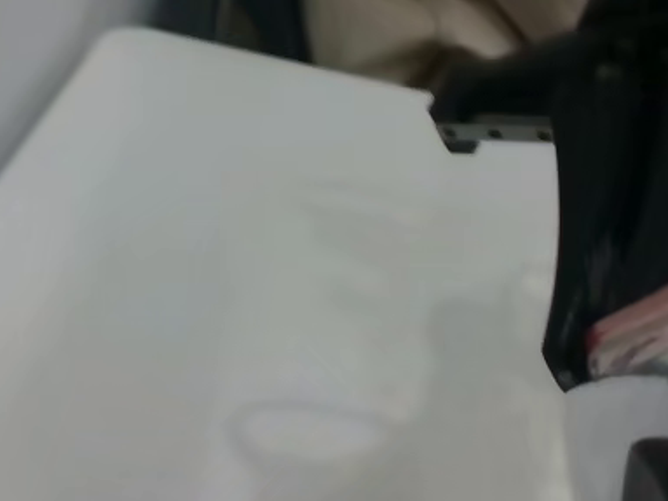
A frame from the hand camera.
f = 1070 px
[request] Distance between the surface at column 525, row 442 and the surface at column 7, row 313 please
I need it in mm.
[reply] Approximately 254 mm.
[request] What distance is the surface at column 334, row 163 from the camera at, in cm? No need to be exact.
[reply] Roughly 68 cm from the viewpoint.
